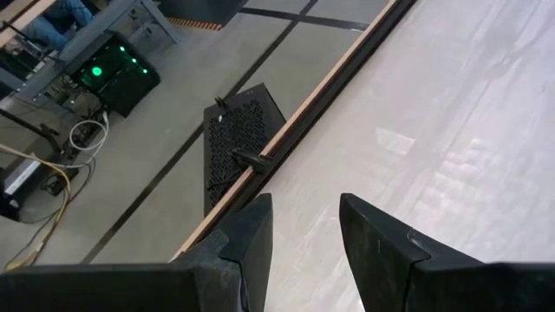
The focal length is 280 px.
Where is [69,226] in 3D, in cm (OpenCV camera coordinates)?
(-141.7, 45.7, 186.7)

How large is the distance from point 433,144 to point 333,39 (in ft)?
5.433

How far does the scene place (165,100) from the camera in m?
2.232

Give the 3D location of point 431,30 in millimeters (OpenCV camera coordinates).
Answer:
(234, -199, 431)

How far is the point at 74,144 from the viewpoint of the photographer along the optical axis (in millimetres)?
2275

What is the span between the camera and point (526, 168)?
0.944ft

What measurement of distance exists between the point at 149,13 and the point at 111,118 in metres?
0.997

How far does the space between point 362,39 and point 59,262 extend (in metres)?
2.148

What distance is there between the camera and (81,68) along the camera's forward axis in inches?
80.86

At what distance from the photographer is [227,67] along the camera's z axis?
2.130 m

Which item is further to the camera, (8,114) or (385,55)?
(8,114)

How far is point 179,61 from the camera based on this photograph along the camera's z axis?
2470mm

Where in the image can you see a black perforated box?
[234, 143]

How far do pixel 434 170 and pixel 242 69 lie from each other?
188.7 centimetres

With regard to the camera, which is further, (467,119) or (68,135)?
(68,135)

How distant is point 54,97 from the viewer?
225.8cm

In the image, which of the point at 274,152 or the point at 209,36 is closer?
the point at 274,152

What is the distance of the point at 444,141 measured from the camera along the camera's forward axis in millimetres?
336
